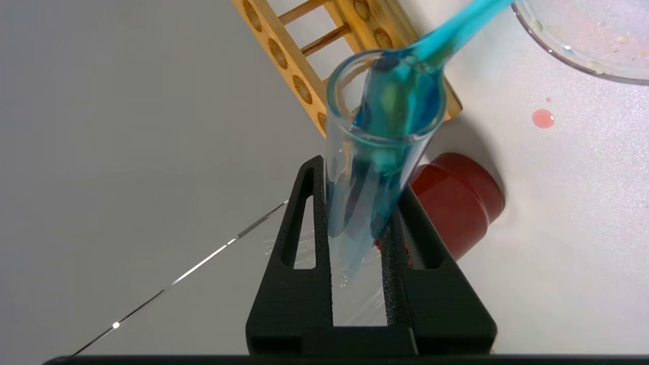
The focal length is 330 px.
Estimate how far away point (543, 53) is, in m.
0.167
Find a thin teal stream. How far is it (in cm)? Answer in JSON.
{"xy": [456, 28], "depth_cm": 19.3}
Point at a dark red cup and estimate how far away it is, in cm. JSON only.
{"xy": [456, 203], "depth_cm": 24.5}
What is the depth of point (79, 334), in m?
0.371
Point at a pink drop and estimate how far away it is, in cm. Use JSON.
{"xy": [542, 117], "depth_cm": 18.9}
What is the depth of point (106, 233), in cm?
38.0
